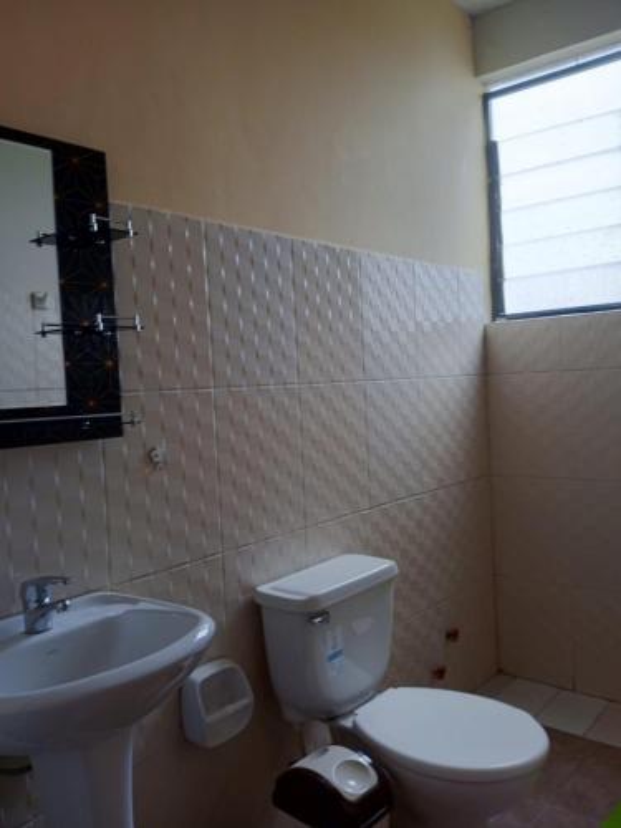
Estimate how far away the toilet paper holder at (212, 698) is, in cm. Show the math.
Edges: (214, 659), (214, 748)
Actual size ≈ 21.0 cm
Size in the image = 748 - 659 = 89 px
Focal length ≈ 700 px
Depth = focal length * actual size / size in the image = 700 * 21.0 / 89 = 165.2 cm
